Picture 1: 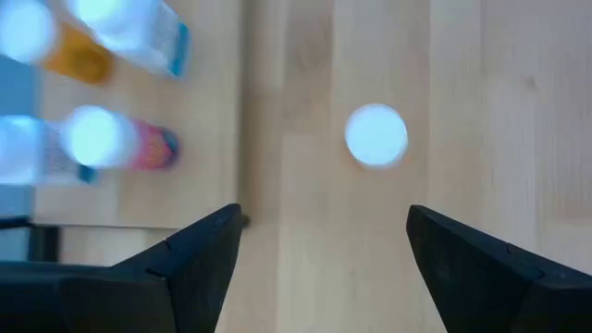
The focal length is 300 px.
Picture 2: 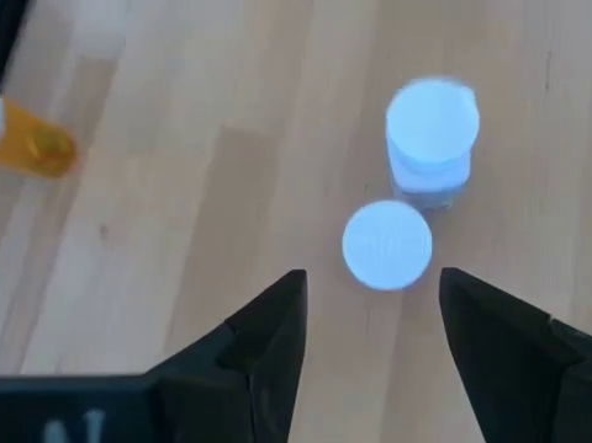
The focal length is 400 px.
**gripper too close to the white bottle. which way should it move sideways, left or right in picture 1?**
right

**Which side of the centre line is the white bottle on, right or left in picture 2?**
right

